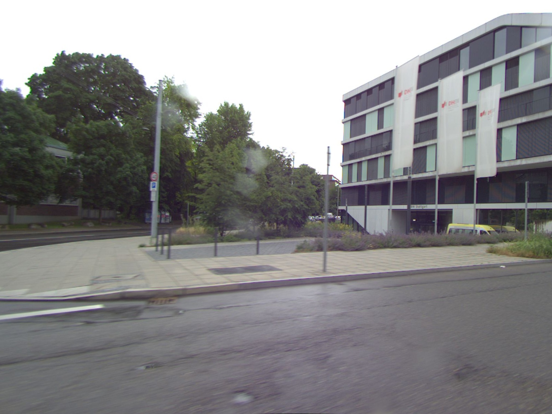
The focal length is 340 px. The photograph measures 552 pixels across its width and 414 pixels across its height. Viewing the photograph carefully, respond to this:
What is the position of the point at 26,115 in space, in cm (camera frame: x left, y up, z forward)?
(1814, 641, 2611)

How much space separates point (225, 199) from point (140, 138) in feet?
88.3

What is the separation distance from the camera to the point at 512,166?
30693mm

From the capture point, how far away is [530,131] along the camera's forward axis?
2814 centimetres

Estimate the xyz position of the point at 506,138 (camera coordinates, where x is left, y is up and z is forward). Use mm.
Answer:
(-21410, 6096, 30168)

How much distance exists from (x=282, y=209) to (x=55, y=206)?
2710 centimetres

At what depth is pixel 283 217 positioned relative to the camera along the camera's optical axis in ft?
76.7

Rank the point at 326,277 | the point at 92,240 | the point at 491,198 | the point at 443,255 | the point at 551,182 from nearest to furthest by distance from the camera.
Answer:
the point at 326,277
the point at 443,255
the point at 92,240
the point at 551,182
the point at 491,198

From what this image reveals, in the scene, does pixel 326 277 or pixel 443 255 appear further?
pixel 443 255

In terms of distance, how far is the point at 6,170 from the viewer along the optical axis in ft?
86.0

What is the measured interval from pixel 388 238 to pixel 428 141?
94.5ft

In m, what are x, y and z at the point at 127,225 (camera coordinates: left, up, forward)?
(15.58, -1.83, 36.94)

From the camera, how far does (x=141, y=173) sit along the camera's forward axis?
125 feet

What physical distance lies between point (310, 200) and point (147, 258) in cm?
1667

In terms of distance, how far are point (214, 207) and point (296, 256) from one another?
10.6 m

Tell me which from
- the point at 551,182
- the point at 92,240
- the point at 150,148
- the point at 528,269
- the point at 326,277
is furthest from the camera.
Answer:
the point at 150,148

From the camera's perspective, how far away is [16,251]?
589 inches

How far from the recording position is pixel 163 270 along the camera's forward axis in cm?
911

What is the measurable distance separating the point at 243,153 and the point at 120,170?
752 inches

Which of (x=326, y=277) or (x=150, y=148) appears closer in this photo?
(x=326, y=277)

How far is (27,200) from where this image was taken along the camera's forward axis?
2816 cm

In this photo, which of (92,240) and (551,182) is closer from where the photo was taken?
(92,240)

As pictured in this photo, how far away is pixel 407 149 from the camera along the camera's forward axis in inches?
555
